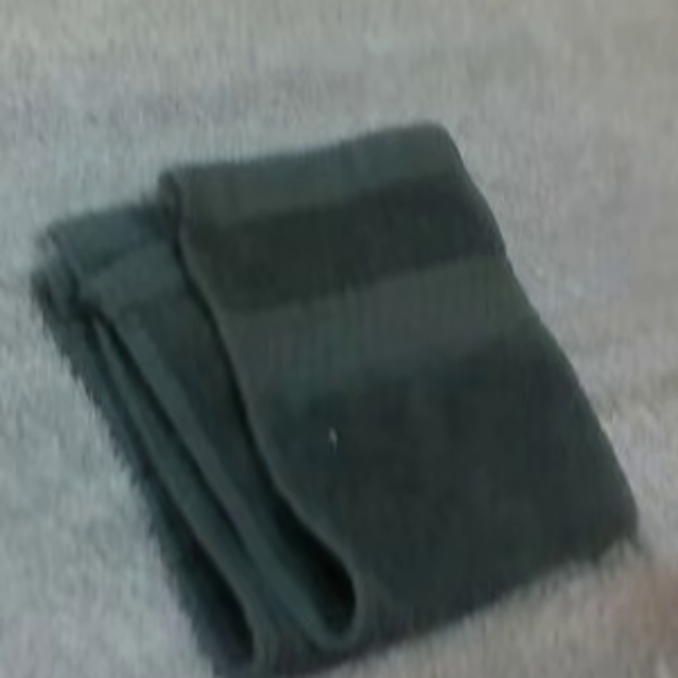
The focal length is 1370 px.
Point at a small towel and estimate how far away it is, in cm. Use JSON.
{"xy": [358, 430], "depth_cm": 39.3}
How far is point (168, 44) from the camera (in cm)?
42.4
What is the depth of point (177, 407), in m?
0.364
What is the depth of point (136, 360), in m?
0.363
